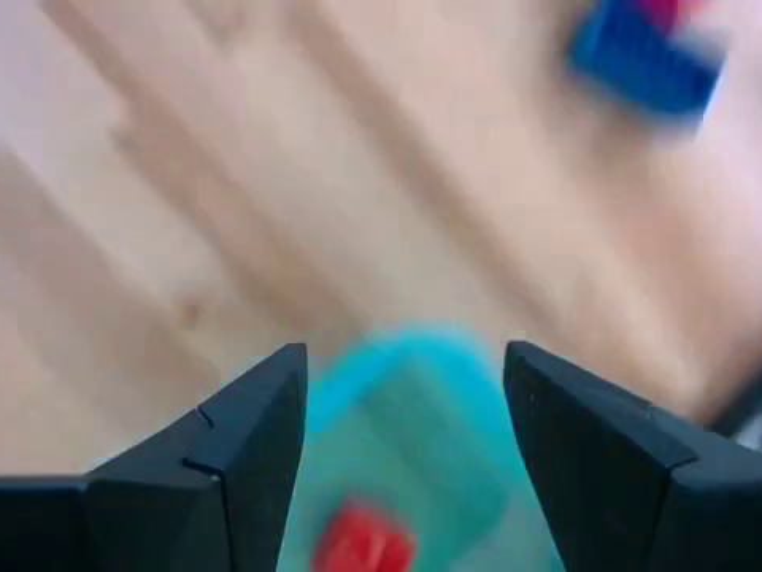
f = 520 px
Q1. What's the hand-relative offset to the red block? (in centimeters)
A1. Left 1.3 cm, then down 12.2 cm, then forward 7.0 cm

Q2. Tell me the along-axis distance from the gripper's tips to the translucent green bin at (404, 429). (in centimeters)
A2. 10.0 cm

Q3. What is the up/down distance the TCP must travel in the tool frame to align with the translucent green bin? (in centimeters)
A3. Down 8.9 cm

